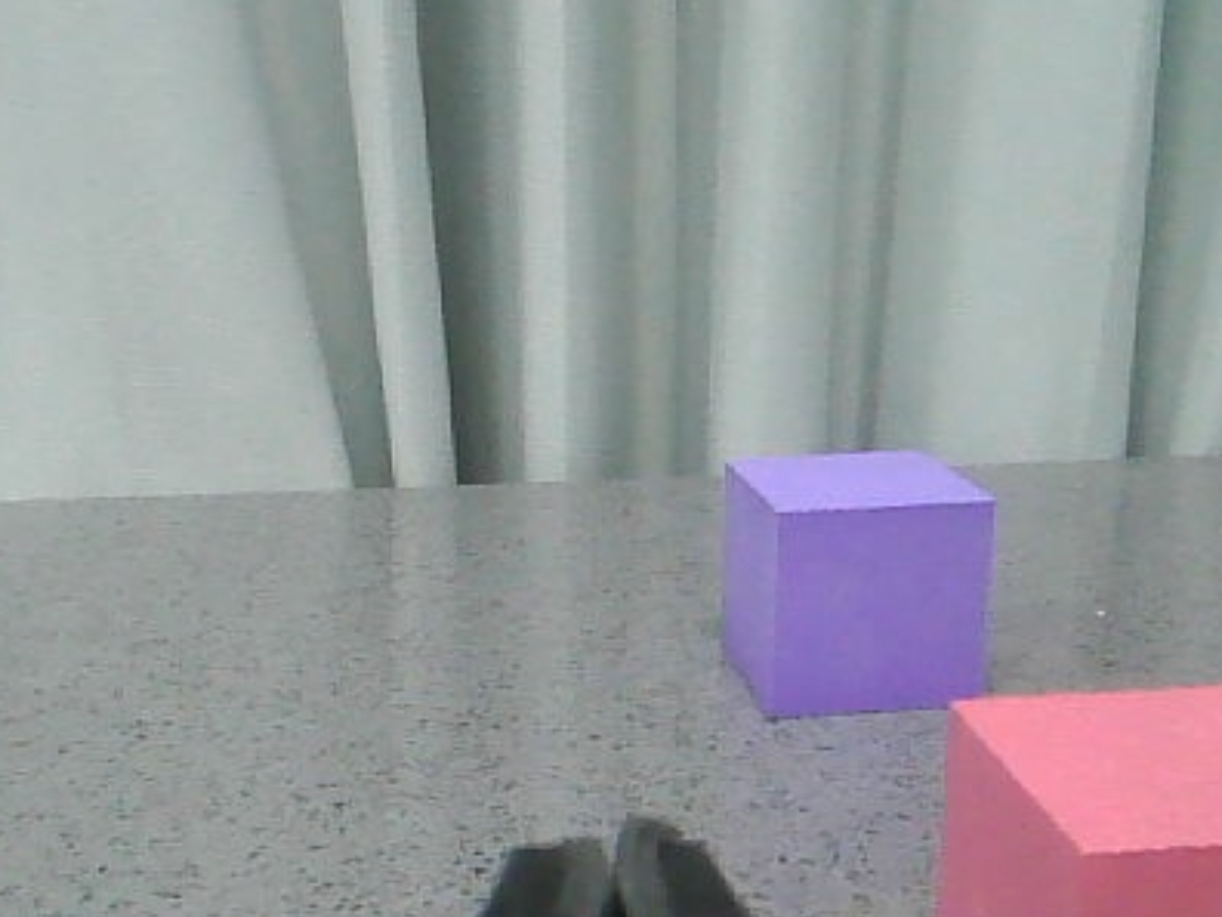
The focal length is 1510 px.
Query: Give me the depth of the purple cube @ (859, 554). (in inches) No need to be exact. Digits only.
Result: 16
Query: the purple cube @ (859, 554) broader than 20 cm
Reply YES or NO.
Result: NO
